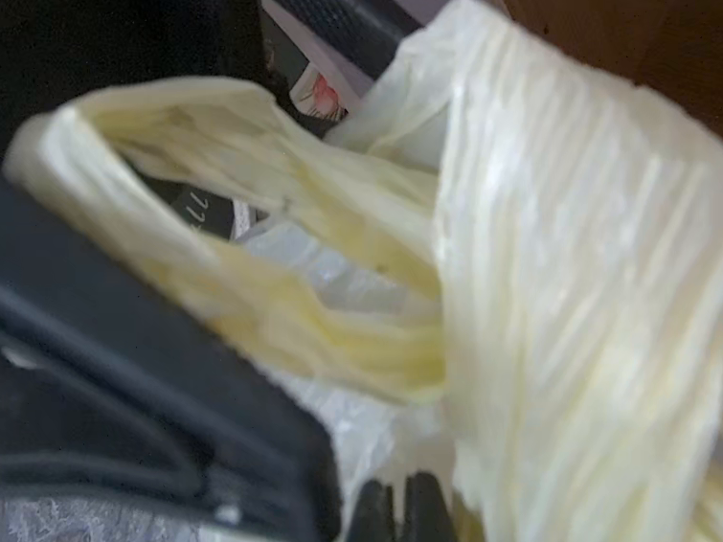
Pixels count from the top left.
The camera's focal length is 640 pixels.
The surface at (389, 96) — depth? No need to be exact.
4 inches
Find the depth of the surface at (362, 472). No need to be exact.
4 inches
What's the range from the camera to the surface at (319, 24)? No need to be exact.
4 inches
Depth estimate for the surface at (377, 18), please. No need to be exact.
4 inches
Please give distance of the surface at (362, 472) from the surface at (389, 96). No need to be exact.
2 inches
